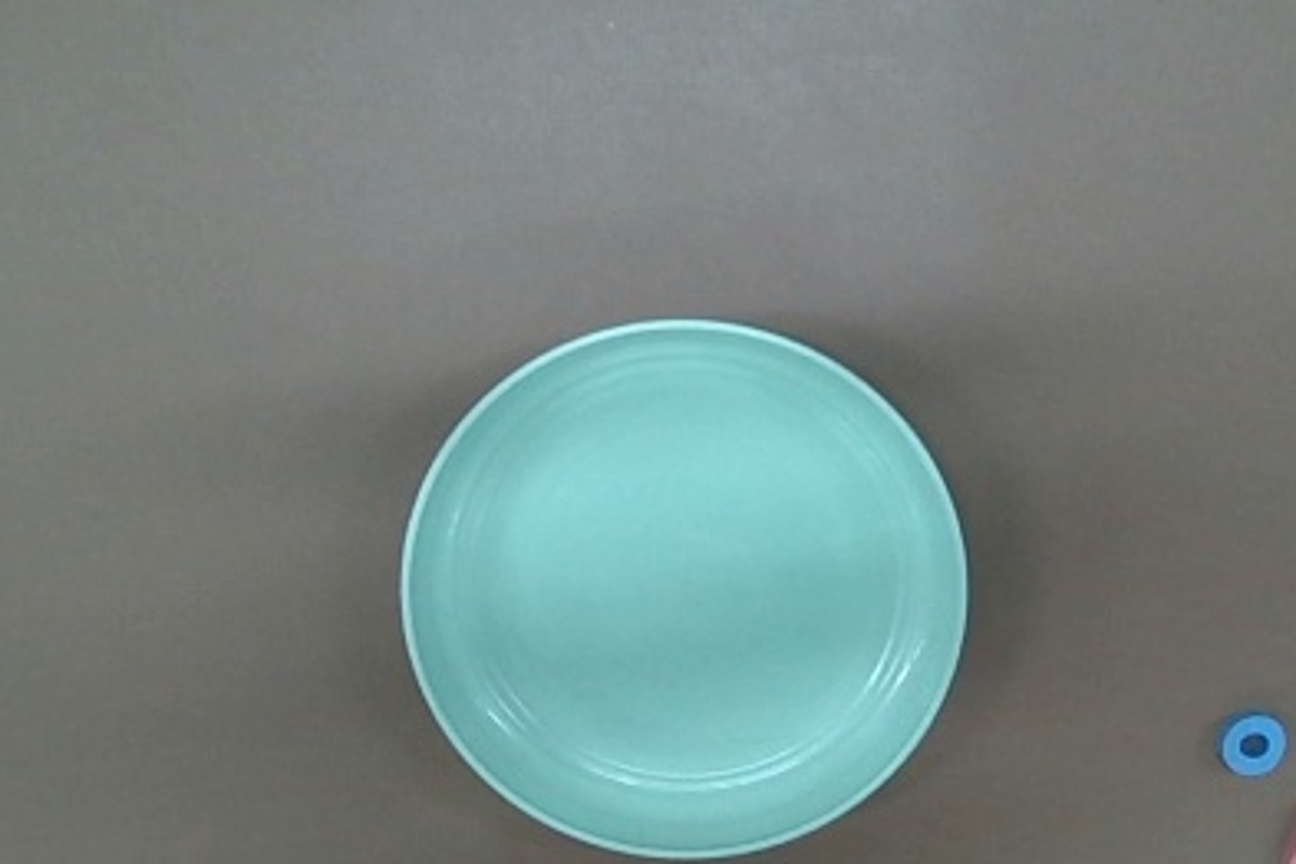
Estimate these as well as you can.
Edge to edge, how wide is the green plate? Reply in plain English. For the green plate, the width is 7.7 inches.
